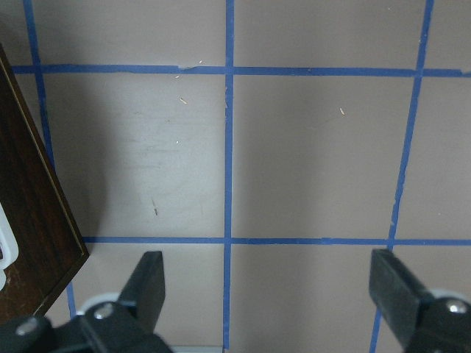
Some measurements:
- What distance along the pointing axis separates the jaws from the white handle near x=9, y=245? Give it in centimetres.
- Approx. 13.4 centimetres.
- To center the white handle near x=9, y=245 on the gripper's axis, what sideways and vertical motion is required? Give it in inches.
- Left by 8.7 inches; down by 2.1 inches.
